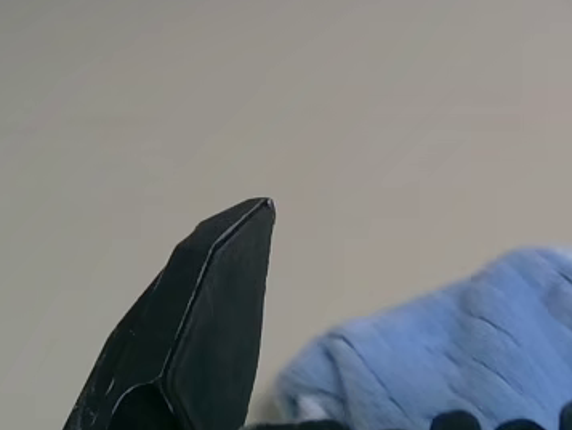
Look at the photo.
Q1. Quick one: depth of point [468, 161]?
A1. The range from the camera to point [468, 161] is 34.4 cm.

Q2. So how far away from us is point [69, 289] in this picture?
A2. Point [69, 289] is at a depth of 27.2 cm.

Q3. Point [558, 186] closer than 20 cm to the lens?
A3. nope

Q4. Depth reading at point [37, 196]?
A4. The picture puts point [37, 196] at a depth of 32.4 cm.

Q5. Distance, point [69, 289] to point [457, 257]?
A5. Taking depth into account, point [69, 289] and point [457, 257] are 16.6 cm apart.

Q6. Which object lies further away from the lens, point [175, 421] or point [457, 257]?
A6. Measured from the camera, the farther of point [175, 421] and point [457, 257] is point [457, 257].

